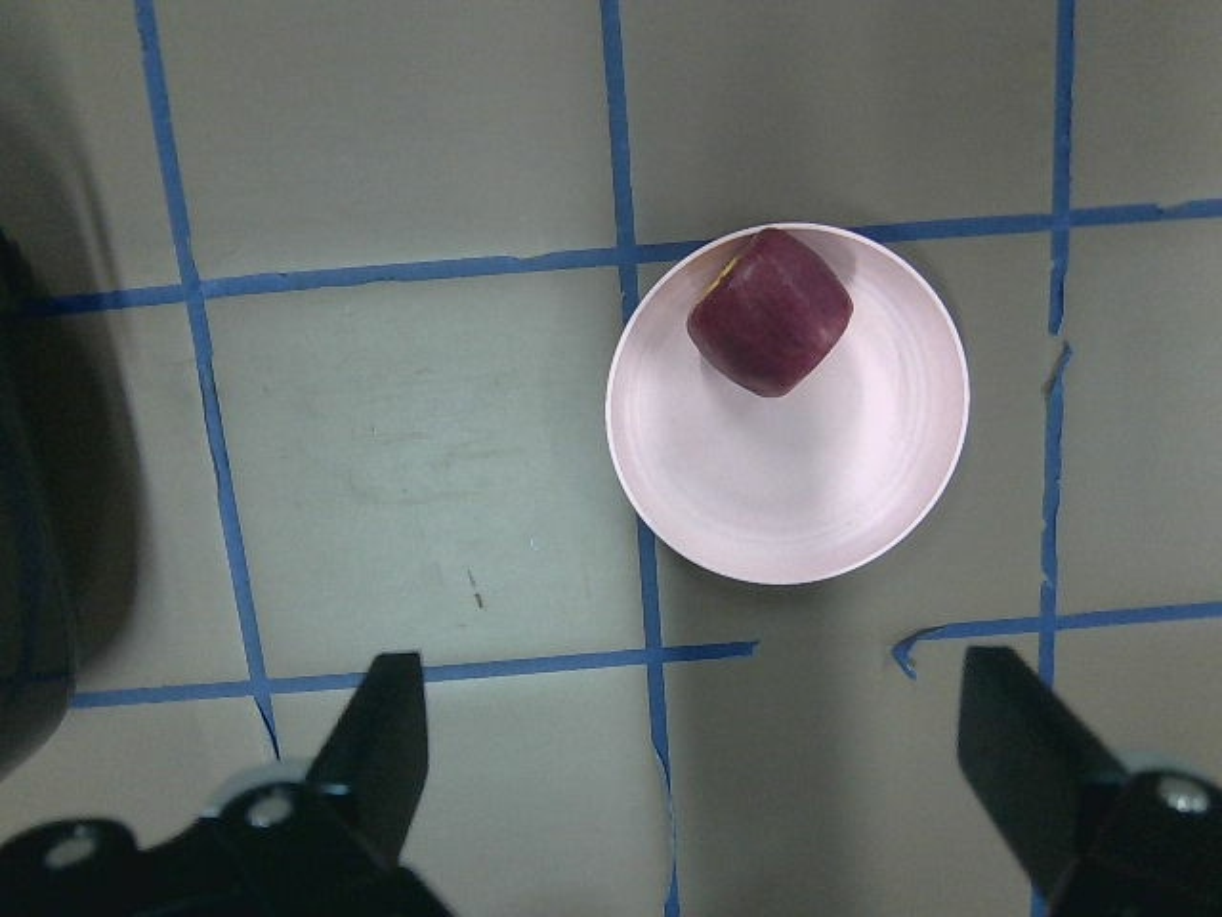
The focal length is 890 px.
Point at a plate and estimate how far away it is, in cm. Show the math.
Location: (791, 488)
Edge pixels: (606, 404), (969, 404)
Size in the image = 969 - 606 = 363 px
Actual size ≈ 19.5 cm
Distance = focal length · actual size / size in the image = 890 · 19.5 / 363 = 47.8 cm
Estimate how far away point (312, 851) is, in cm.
9.1
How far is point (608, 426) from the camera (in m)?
0.474
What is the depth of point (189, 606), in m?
0.521
